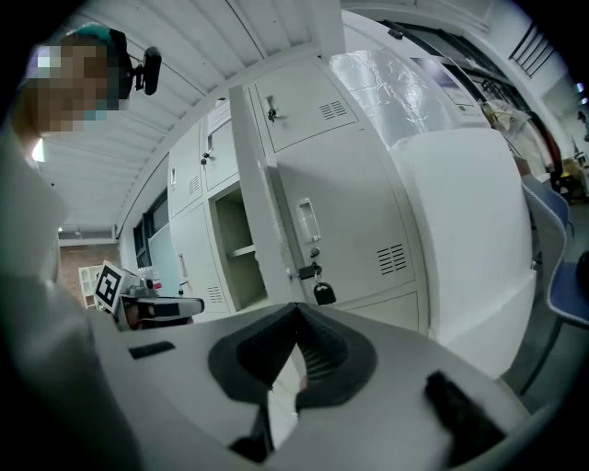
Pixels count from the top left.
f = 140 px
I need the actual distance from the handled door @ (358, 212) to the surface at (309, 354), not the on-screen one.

Approximately 11.7 inches

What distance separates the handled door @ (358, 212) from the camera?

Approximately 12.1 inches

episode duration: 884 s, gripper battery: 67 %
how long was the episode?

The episode lasted 884 s.

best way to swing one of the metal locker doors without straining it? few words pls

Pull gently by the handle

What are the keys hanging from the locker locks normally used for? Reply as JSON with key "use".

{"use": "locking and unlocking the locker doors"}

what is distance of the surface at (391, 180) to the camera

Approximately 11.3 inches

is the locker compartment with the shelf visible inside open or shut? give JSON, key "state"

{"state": "open"}

